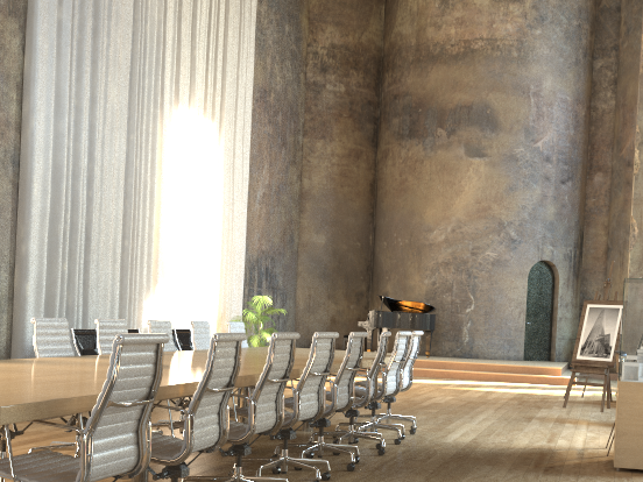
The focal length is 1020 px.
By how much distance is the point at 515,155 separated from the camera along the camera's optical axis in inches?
900

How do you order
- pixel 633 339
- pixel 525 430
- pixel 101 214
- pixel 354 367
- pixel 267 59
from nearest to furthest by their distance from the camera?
pixel 354 367 < pixel 525 430 < pixel 101 214 < pixel 267 59 < pixel 633 339

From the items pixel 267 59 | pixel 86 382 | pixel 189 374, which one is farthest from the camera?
pixel 267 59

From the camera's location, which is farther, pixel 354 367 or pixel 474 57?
pixel 474 57

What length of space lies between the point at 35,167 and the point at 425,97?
40.7 feet

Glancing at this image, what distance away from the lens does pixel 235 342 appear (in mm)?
5163

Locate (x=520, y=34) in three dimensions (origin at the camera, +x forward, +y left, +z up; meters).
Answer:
(23.05, -4.39, 4.52)

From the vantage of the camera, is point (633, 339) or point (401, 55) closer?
point (401, 55)

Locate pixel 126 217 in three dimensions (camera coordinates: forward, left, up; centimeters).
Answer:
(1530, 286, 33)

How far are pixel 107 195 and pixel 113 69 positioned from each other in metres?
1.77

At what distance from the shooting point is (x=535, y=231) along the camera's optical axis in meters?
22.9

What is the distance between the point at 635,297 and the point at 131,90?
40665 millimetres

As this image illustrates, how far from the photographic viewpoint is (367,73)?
82.5 feet

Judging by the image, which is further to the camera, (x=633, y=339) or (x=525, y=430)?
(x=633, y=339)

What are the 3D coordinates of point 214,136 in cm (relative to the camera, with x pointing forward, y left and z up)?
(1849, 187, 181)

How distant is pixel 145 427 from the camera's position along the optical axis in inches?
170

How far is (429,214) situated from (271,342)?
58.3 ft

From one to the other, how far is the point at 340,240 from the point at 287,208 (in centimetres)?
190

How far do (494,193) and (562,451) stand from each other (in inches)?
554

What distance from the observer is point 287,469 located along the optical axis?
22.1ft

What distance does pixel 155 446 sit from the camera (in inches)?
196

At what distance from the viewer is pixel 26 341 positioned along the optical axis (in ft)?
41.7

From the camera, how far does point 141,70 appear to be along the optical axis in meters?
15.6
